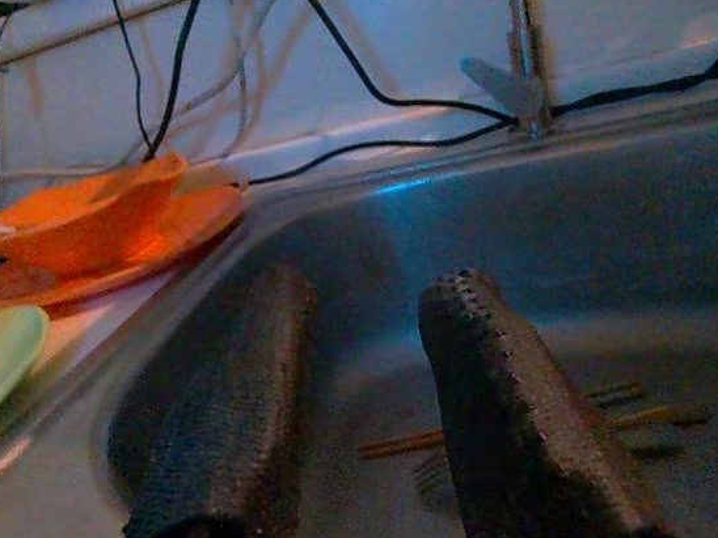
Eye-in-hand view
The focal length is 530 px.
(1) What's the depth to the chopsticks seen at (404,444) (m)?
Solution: 0.405m
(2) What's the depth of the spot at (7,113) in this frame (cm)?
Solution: 58.1cm
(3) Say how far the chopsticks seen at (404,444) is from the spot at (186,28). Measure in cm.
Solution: 39.1cm
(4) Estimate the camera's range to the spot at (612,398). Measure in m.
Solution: 0.400m
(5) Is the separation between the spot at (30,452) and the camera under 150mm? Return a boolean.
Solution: false
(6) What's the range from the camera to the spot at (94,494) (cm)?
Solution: 18.8cm
